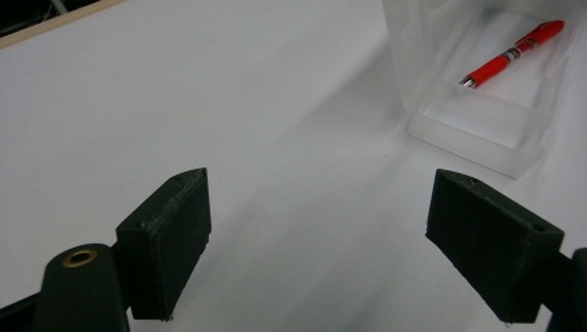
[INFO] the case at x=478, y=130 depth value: 203 mm
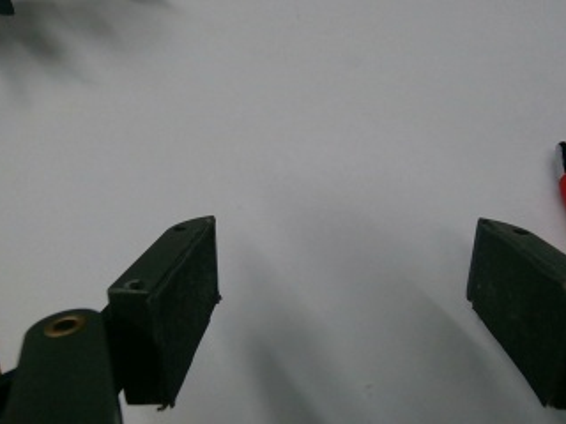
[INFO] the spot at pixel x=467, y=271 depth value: 114 mm
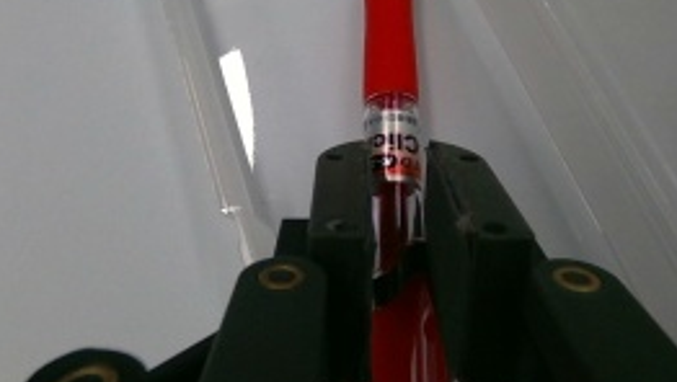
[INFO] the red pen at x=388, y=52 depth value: 99 mm
